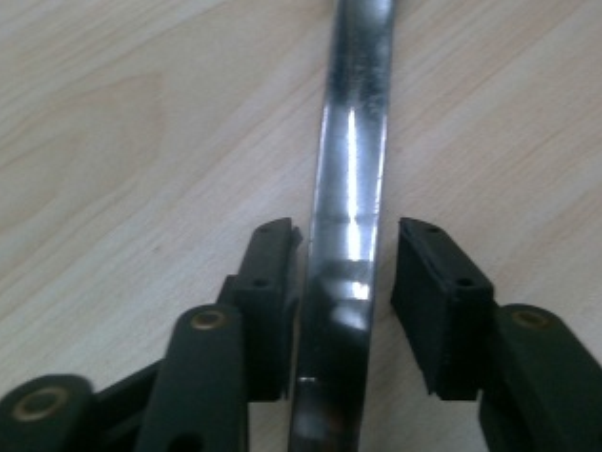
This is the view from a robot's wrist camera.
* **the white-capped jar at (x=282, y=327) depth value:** can't see any white-capped jar
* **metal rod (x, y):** (x=347, y=178)
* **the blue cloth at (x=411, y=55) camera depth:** can't see any blue cloth
